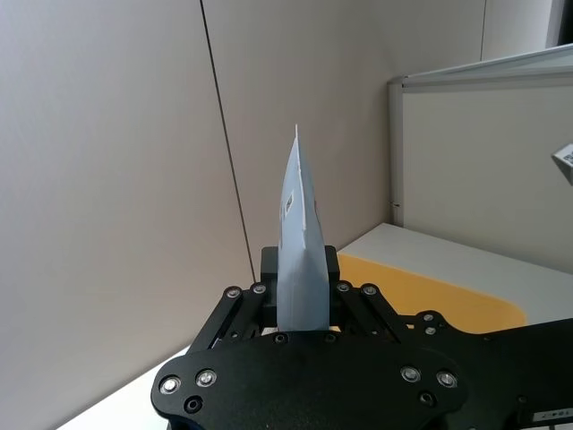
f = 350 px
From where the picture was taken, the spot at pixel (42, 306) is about 44 cm away.
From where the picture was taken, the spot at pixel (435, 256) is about 80 cm away.
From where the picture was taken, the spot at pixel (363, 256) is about 82 cm away.
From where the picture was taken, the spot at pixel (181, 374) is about 11 cm away.
